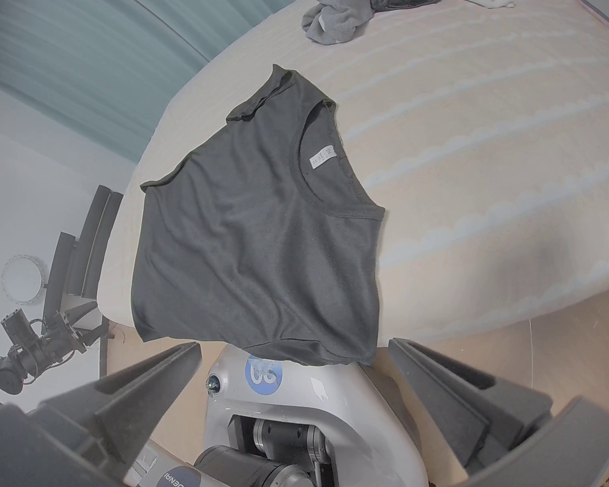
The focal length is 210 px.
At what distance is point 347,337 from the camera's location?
0.167 metres

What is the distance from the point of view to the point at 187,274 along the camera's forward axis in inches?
11.36

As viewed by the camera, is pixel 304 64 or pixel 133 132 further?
pixel 133 132

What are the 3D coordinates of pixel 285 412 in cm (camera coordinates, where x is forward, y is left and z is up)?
(30.8, 2.9, -30.6)

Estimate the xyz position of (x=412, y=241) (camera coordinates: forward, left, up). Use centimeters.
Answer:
(15.8, -8.8, 0.1)

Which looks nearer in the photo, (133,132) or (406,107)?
(406,107)

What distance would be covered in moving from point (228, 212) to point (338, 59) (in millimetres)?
316

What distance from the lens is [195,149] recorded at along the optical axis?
42.2 cm

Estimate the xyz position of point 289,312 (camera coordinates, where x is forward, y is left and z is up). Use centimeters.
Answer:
(19.0, 1.4, -6.5)

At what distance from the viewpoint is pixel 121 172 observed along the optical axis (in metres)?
1.811

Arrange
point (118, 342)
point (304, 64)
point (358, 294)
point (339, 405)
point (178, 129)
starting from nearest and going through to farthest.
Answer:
point (358, 294)
point (339, 405)
point (304, 64)
point (178, 129)
point (118, 342)

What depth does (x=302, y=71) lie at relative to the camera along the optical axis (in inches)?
12.33

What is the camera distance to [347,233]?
186 mm

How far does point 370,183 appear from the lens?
19.1 centimetres

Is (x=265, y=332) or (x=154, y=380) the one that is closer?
(x=154, y=380)

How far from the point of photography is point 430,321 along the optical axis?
0.142m

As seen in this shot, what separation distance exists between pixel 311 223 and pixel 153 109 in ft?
7.162

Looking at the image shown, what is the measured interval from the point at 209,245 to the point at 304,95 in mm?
263

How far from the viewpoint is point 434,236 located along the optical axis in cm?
15.0

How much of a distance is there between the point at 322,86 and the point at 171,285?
0.407 metres

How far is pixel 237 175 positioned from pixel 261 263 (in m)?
0.161

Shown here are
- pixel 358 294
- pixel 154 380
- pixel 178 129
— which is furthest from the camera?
pixel 178 129

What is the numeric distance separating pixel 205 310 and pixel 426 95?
0.381 m
